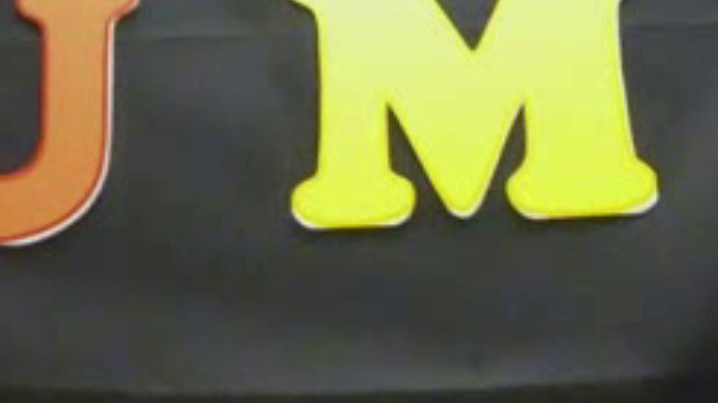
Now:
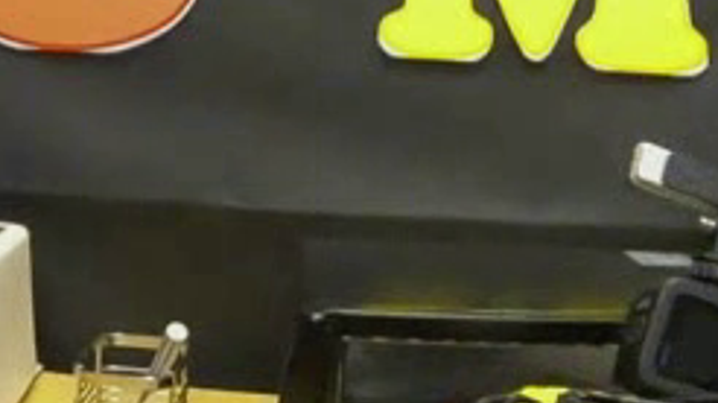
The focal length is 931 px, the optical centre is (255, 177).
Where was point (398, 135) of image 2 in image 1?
[324, 309]
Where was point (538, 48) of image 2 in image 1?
[466, 203]
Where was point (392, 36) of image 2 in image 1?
[307, 207]
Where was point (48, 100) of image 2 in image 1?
out of view
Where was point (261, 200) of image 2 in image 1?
[186, 381]
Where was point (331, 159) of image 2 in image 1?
[254, 335]
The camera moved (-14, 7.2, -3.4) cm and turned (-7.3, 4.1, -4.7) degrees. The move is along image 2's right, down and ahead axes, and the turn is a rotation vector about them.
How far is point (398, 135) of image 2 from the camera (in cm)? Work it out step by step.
In image 1: (324, 309)
Lens distortion: too large to triangulate
Depth by eye: about 87.3 cm
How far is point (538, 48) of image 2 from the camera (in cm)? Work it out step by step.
In image 1: (466, 203)
Lens distortion: too large to triangulate
Depth by eye: about 87.5 cm
